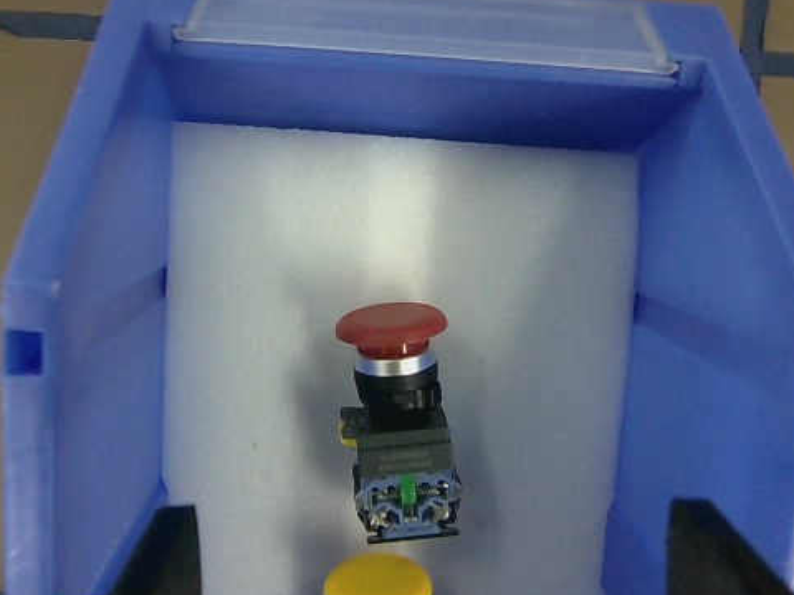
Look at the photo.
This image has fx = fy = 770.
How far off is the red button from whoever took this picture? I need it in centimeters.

about 25.7 cm

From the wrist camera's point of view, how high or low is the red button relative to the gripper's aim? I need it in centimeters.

1.8 cm up

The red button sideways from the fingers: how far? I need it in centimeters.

0.6 cm to the left

